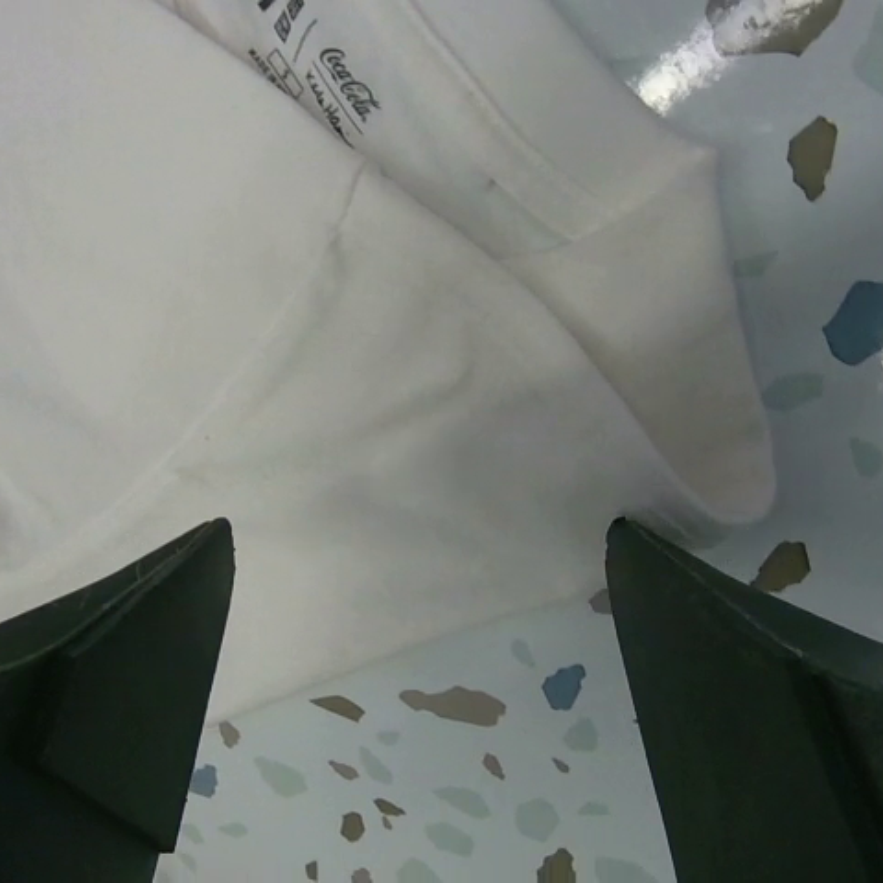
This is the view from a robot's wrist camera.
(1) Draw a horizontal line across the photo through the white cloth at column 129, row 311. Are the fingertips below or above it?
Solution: below
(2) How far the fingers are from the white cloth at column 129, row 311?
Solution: 11.2 centimetres
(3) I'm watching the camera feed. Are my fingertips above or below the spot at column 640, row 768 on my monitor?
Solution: above
